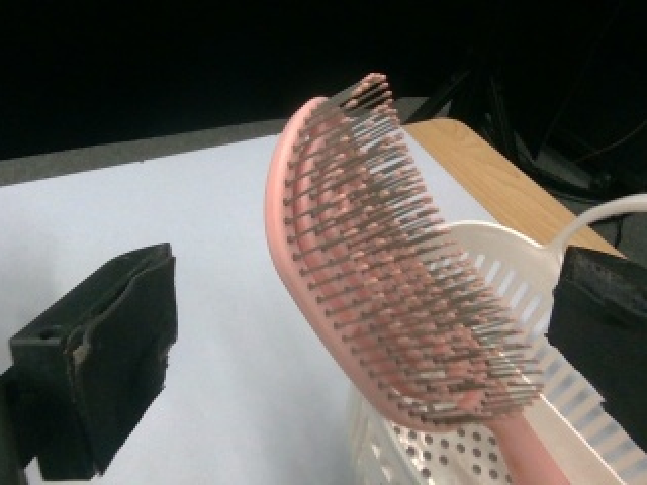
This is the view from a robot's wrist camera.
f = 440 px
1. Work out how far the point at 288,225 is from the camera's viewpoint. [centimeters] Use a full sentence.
Measured from the camera, the point at 288,225 is 11.3 centimeters away.
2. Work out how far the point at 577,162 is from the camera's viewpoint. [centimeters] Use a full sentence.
Measured from the camera, the point at 577,162 is 136.6 centimeters away.
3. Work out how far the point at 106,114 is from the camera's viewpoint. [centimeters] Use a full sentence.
Measured from the camera, the point at 106,114 is 115.8 centimeters away.
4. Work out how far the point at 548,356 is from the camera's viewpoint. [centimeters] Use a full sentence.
Measured from the camera, the point at 548,356 is 21.2 centimeters away.
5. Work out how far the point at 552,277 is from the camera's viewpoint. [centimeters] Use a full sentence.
Measured from the camera, the point at 552,277 is 19.5 centimeters away.
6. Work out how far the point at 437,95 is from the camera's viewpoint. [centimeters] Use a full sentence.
Measured from the camera, the point at 437,95 is 130.4 centimeters away.
